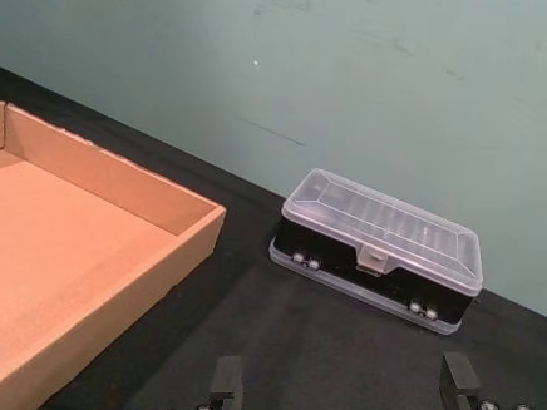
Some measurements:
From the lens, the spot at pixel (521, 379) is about 34.5 centimeters away.
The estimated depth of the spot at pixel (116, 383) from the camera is 25.2 centimeters.
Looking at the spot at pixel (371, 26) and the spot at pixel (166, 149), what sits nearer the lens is the spot at pixel (166, 149).
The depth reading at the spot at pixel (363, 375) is 30.5 centimeters.
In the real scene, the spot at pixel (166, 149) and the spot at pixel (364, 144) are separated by 31.7 centimeters, point to point.
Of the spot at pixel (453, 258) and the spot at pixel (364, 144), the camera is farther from the spot at pixel (364, 144).
